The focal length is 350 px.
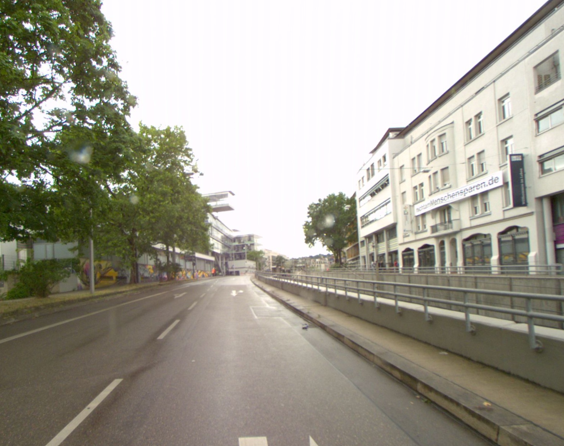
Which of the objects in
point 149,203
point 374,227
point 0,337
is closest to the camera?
point 0,337

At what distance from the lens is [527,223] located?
30.1 metres

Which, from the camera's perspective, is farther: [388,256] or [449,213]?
[388,256]

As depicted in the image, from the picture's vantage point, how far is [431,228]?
4238 cm

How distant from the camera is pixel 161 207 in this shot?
25.0 meters

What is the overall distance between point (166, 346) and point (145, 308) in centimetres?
893

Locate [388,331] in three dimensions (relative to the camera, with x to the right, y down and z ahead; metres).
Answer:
(2.10, 2.24, 7.36)

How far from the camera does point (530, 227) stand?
29712 mm

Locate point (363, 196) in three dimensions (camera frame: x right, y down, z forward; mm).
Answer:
(13114, -4101, 64062)

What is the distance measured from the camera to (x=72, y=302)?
15.9m

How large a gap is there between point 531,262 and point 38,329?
32335 millimetres

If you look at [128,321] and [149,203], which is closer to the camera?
[128,321]

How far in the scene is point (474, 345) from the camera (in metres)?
4.84

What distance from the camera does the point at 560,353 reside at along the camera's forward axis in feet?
12.3

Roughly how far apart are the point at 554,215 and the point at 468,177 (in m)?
8.78

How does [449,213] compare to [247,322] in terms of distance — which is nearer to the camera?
[247,322]

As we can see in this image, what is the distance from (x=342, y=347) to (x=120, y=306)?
42.4 feet

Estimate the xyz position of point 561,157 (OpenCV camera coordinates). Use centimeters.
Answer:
(1962, -431, 2983)

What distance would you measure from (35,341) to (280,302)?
32.4ft

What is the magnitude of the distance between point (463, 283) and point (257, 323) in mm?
12271

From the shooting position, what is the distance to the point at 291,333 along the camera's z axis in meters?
8.61

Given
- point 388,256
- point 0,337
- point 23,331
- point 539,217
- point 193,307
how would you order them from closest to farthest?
point 0,337 < point 23,331 < point 193,307 < point 539,217 < point 388,256

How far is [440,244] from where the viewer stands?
4054 cm
